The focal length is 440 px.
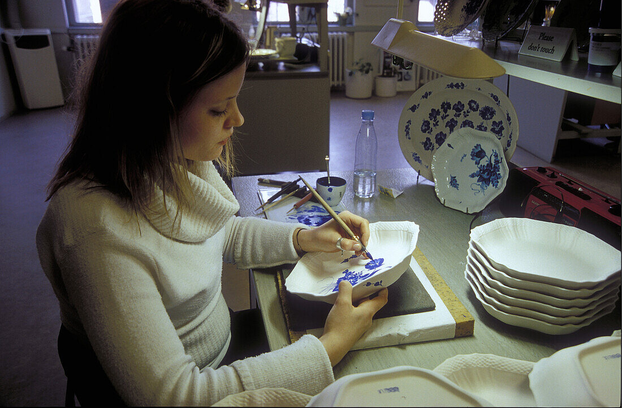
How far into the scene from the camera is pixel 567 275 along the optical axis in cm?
81

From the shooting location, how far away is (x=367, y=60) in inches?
240

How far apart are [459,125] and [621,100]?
71cm

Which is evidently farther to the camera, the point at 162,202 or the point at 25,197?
the point at 25,197

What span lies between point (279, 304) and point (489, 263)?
40 cm

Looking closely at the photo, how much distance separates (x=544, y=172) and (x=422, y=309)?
571 mm

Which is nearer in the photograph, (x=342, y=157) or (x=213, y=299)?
(x=213, y=299)

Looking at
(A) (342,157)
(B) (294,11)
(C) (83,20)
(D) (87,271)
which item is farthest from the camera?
(C) (83,20)

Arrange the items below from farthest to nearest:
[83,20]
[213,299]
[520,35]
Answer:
[83,20]
[520,35]
[213,299]

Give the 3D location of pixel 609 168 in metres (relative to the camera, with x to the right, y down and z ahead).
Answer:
(2.31, -0.28, 3.43)

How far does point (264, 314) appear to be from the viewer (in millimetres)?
841

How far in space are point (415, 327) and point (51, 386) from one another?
1.41m

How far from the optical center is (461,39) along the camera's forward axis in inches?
57.5

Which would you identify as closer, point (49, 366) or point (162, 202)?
point (162, 202)

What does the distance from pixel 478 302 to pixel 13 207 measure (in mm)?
3037

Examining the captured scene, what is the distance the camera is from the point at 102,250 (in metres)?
0.63

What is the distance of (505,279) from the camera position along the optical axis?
0.76 m

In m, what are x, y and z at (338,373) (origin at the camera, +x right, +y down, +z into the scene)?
(0.04, 0.27, 0.71)

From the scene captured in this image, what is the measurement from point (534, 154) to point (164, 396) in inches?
150

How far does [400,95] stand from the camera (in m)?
6.03

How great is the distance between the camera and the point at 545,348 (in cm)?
74

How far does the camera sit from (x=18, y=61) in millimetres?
4852

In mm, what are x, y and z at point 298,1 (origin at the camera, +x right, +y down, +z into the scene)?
(-62, -1025, 2256)
